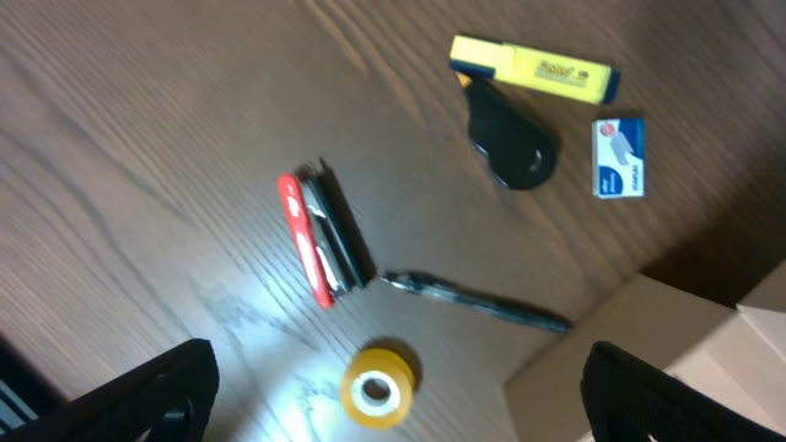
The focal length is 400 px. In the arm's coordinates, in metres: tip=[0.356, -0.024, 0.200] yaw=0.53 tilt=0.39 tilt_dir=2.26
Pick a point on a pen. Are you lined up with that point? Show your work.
Pen: pixel (415, 283)
Going straight down, the gripper lands at: (413, 245)
Error right in the image ≈ 0.002 m
Error up in the image ≈ -0.028 m
Image right, in the arm's axes = (cos(yaw), sin(yaw)) = (cos(0.53), sin(0.53)) = (0.863, 0.506)
Image up, in the arm's axes = (-sin(yaw), cos(yaw)) = (-0.506, 0.863)
Move = error right × image right + error up × image up = 0.002 × (0.863, 0.506) + (-0.028) × (-0.506, 0.863) = (0.016, -0.023) m
New position = tip + move = (0.356, -0.024) + (0.016, -0.023) = (0.372, -0.047) m
Length of the move = √(0.016² + (-0.023)²) = 0.028 m
Lined up (within 0.02 m)? 0.028 ≥ 0.02, so no
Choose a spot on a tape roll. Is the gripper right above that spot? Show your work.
Tape roll: pixel (377, 382)
Going straight down, the gripper lands at: (413, 245)
Error right in the image ≈ -0.027 m
Error up in the image ≈ -0.110 m
Image right, in the arm's axes = (cos(yaw), sin(yaw)) = (cos(0.53), sin(0.53)) = (0.863, 0.506)
Image up, in the arm's axes = (-sin(yaw), cos(yaw)) = (-0.506, 0.863)
Move = error right × image right + error up × image up = -0.027 × (0.863, 0.506) + (-0.110) × (-0.506, 0.863) = (0.032, -0.109) m
New position = tip + move = (0.356, -0.024) + (0.032, -0.109) = (0.388, -0.133) m
Length of the move = √(0.032² + (-0.109)²) = 0.114 m
Lined up (within 0.02 m)? 0.114 ≥ 0.02, so no
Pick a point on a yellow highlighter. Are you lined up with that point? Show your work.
Yellow highlighter: pixel (563, 75)
Going straight down, the gripper lands at: (413, 245)
Error right in the image ≈ 0.101 m
Error up in the image ≈ 0.121 m
Image right, in the arm's axes = (cos(yaw), sin(yaw)) = (cos(0.53), sin(0.53)) = (0.863, 0.506)
Image up, in the arm's axes = (-sin(yaw), cos(yaw)) = (-0.506, 0.863)
Move = error right × image right + error up × image up = 0.101 × (0.863, 0.506) + 0.121 × (-0.506, 0.863) = (0.026, 0.156) m
New position = tip + move = (0.356, -0.024) + (0.026, 0.156) = (0.382, 0.132) m
Length of the move = √(0.026² + 0.156²) = 0.158 m
Lined up (within 0.02 m)? 0.158 ≥ 0.02, so no
